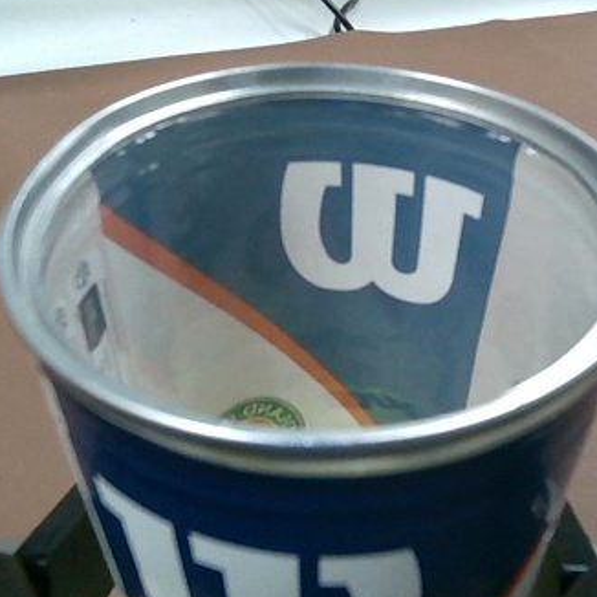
To point right at the open blue-and-white metal tube can, the image-frame shift for the gripper is up.
The left/right displacement of the open blue-and-white metal tube can relative to the tool tip is 1 mm to the right.
